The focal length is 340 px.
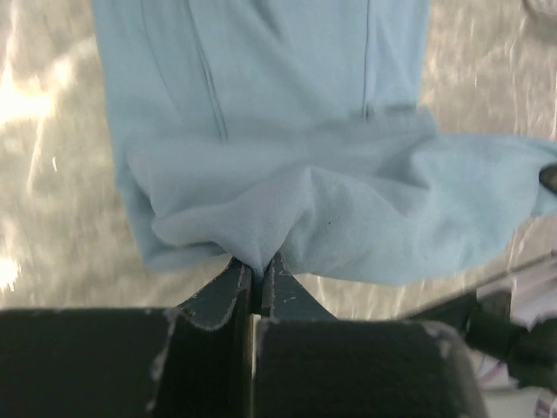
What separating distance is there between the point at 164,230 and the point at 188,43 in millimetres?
140

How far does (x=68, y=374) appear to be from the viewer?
0.099 feet

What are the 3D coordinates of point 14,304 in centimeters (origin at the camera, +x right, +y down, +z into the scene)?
(-17.0, 6.0, 21.8)

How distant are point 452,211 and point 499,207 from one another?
0.039 meters

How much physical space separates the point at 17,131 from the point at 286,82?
0.644 feet

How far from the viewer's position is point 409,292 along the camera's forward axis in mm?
416

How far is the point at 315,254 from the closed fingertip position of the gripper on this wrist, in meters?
0.039

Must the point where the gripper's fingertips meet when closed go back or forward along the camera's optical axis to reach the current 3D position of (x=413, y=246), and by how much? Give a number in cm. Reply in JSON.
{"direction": "forward", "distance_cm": 6.7}

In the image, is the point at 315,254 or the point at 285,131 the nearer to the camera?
the point at 315,254

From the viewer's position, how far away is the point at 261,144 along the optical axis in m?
0.269

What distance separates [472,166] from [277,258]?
196 millimetres

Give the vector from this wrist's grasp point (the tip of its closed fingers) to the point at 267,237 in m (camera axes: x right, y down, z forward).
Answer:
(0.002, -0.007, -0.011)

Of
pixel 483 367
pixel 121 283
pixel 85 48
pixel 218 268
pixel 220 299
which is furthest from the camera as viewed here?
pixel 483 367

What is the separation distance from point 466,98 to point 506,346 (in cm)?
31.1

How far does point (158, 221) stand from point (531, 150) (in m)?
0.272

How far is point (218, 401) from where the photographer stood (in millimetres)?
61

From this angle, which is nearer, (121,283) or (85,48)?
(85,48)

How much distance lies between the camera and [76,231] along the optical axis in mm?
230

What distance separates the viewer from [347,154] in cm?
28.5

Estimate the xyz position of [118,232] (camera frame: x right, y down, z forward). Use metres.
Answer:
(-0.114, 0.015, 0.244)

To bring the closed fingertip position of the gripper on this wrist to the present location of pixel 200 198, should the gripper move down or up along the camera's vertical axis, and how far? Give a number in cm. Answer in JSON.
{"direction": "up", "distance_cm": 2.6}

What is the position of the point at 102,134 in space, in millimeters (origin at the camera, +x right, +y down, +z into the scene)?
(-119, -52, 230)

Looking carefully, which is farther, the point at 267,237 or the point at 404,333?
the point at 267,237

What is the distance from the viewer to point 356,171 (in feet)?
0.906

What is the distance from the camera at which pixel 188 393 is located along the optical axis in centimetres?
4.4

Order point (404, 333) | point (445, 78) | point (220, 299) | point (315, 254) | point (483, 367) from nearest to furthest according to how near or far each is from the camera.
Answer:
point (404, 333) < point (220, 299) < point (315, 254) < point (445, 78) < point (483, 367)

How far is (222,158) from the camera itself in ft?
0.776
